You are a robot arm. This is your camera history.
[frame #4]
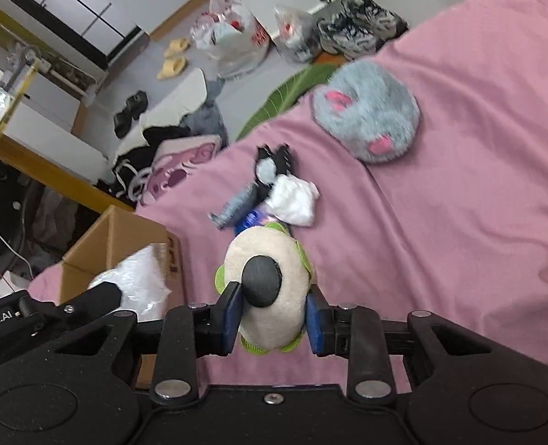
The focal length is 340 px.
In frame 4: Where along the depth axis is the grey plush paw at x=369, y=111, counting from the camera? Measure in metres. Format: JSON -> {"result_m": 0.249}
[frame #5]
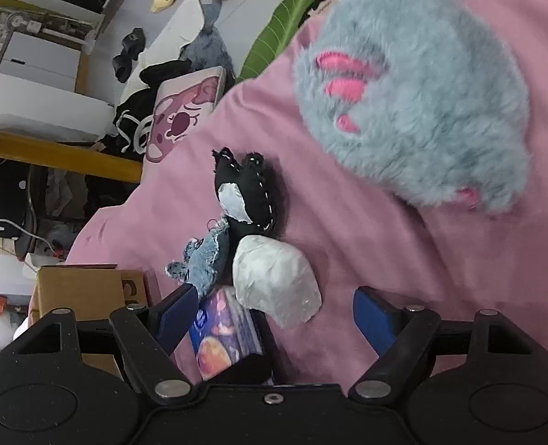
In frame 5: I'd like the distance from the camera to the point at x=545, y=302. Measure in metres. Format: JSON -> {"result_m": 0.097}
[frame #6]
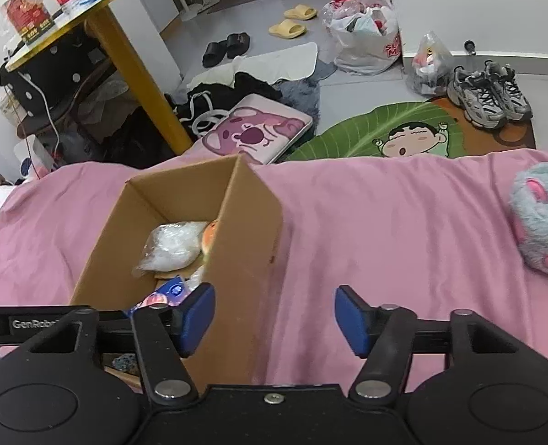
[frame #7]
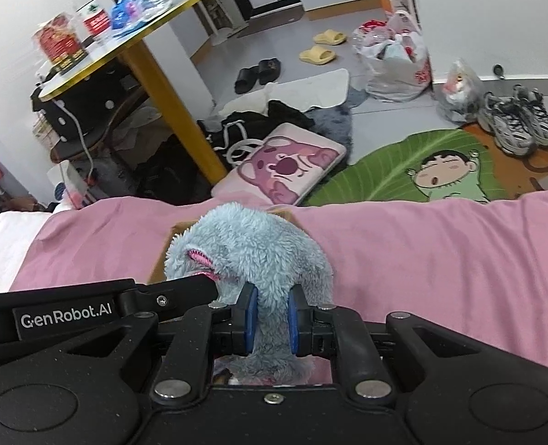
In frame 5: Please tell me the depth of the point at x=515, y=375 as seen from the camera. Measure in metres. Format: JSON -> {"result_m": 0.053}
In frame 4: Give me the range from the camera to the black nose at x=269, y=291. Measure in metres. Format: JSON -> {"result_m": 0.128}
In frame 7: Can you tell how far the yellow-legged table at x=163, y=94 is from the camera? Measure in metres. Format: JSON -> {"result_m": 0.897}
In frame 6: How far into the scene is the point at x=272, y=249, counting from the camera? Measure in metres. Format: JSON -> {"result_m": 0.304}
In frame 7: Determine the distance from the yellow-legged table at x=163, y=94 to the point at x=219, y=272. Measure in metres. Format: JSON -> {"result_m": 0.896}
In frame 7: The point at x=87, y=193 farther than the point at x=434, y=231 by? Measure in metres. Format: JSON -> {"result_m": 0.893}
